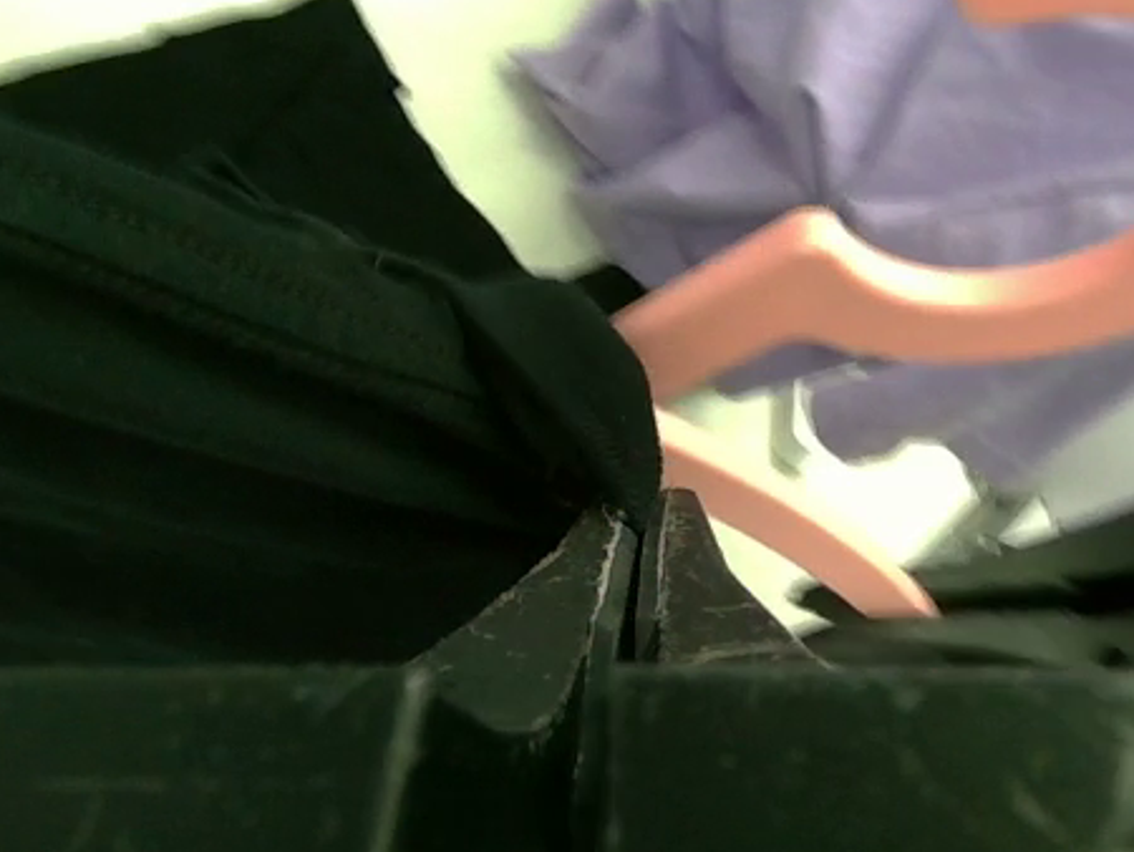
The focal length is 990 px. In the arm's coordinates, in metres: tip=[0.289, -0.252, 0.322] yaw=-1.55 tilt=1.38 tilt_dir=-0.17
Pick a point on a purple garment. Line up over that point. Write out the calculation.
Purple garment: at (810, 69)
Going straight down, the gripper lands at: (104, 688)
Gap right in the image ≈ 0.179 m
Gap up in the image ≈ 0.263 m
Image right, in the arm's axes = (cos(yaw), sin(yaw)) = (cos(-1.55), sin(-1.55)) = (0.021, -1.000)
Image up, in the arm's axes = (-sin(yaw), cos(yaw)) = (1.000, 0.021)
Move = gap right × image right + gap up × image up = 0.179 × (0.021, -1.000) + 0.263 × (1.000, 0.021) = (0.267, -0.173) m
Goal = tip + move = (0.289, -0.252) + (0.267, -0.173) = (0.556, -0.425) m
Length of the move = √(0.267² + (-0.173)²) = 0.318 m
Lined up already (within 0.02 m)? 0.318 ≥ 0.02, so no
